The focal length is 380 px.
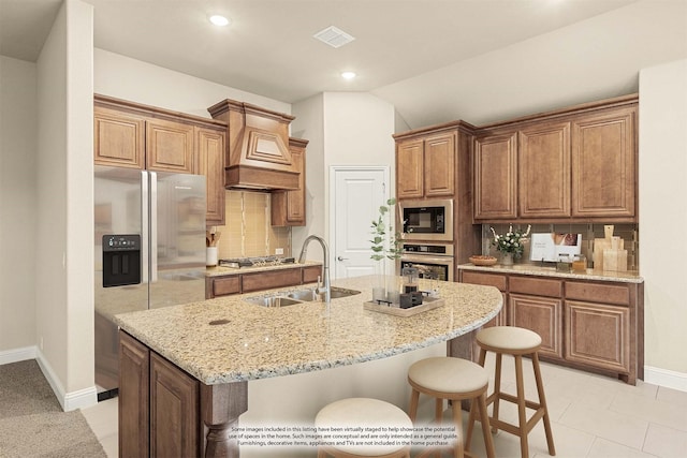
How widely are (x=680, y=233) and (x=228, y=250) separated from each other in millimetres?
4299

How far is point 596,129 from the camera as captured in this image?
11.7 feet

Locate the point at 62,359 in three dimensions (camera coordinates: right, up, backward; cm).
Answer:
(-211, -98, -285)

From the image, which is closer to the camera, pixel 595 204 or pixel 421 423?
pixel 421 423

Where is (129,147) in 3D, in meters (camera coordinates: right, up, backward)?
(-1.84, 0.70, -3.26)

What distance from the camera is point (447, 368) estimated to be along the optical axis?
1826 mm

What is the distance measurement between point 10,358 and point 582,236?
5.85 m

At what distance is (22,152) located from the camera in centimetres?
377

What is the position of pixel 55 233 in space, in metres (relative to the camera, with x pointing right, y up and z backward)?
(-2.28, -0.03, -3.00)

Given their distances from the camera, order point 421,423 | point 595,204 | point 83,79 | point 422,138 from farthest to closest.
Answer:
1. point 422,138
2. point 595,204
3. point 83,79
4. point 421,423

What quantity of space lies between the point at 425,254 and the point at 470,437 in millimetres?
2508

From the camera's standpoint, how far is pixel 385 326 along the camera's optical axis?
1635 mm

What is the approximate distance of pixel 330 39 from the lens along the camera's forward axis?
338 centimetres

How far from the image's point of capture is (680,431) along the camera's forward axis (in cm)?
243

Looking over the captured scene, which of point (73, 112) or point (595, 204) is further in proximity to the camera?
point (595, 204)

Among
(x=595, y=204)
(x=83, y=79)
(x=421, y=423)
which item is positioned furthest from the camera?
(x=595, y=204)

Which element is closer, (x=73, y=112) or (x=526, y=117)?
(x=73, y=112)

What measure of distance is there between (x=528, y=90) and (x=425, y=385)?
3.48 metres

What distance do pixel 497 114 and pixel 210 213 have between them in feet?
11.1

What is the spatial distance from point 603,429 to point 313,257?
3.23 meters

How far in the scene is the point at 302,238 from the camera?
4906 mm

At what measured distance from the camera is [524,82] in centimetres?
388

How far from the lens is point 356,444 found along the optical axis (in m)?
1.29
